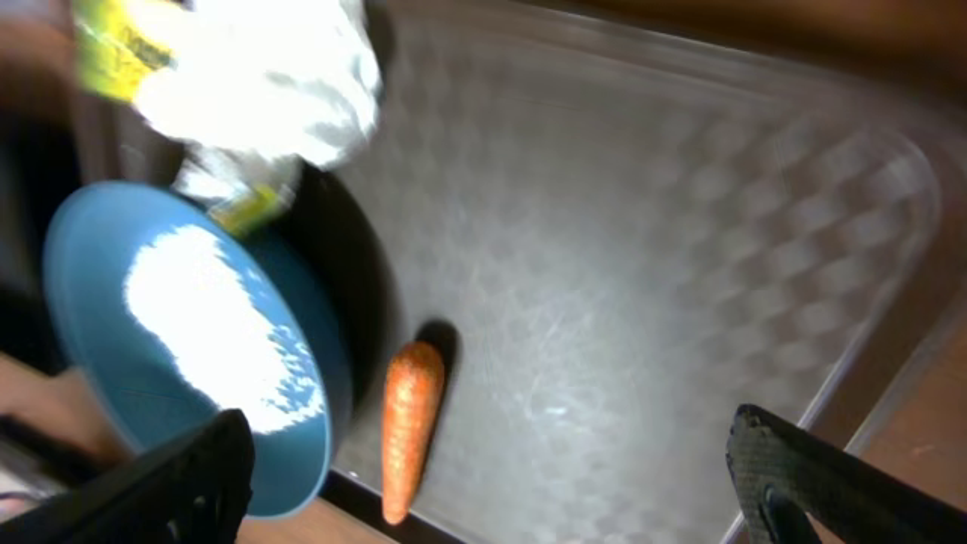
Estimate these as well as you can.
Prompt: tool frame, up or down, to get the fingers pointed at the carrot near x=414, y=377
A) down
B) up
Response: A

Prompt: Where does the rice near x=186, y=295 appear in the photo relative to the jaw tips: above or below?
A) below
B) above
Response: B

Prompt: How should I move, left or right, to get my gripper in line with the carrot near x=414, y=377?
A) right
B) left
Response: B

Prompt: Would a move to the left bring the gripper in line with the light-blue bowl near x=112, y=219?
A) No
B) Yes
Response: B

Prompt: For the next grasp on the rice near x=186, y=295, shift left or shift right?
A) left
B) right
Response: A

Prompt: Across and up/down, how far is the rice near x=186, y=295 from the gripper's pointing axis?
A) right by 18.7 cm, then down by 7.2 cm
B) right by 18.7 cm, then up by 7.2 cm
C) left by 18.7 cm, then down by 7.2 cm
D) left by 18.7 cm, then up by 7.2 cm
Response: C

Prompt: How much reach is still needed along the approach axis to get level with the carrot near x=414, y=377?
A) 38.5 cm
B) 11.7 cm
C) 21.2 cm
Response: B

